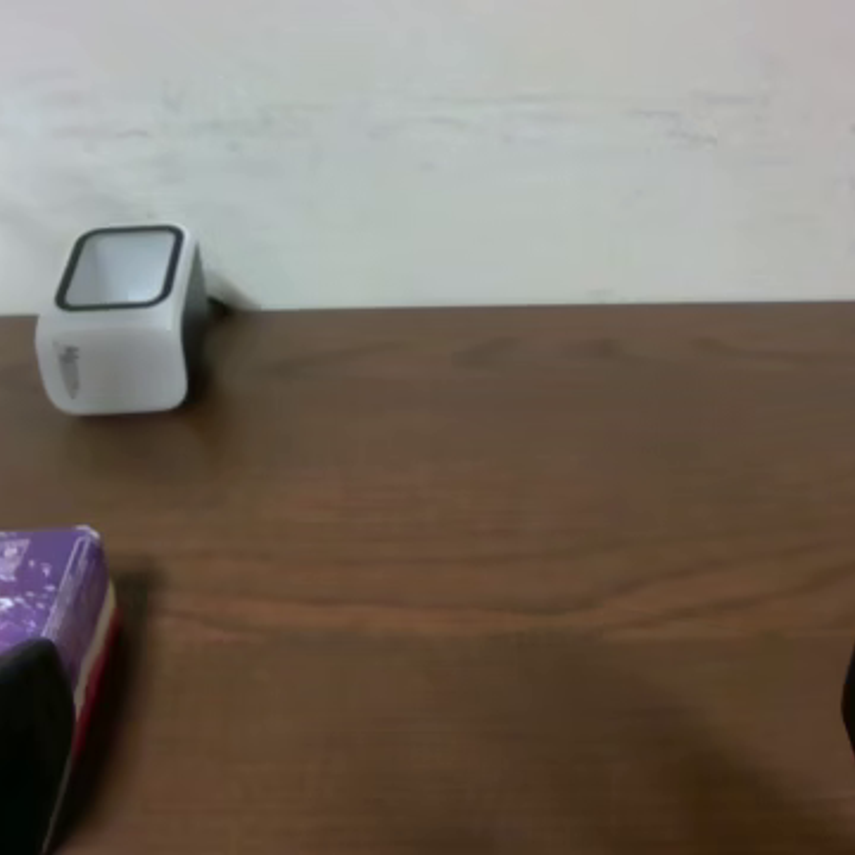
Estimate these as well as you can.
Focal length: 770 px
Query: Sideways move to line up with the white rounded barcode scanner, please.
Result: 19.1 centimetres to the left
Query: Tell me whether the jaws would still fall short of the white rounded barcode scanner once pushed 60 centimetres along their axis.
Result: no
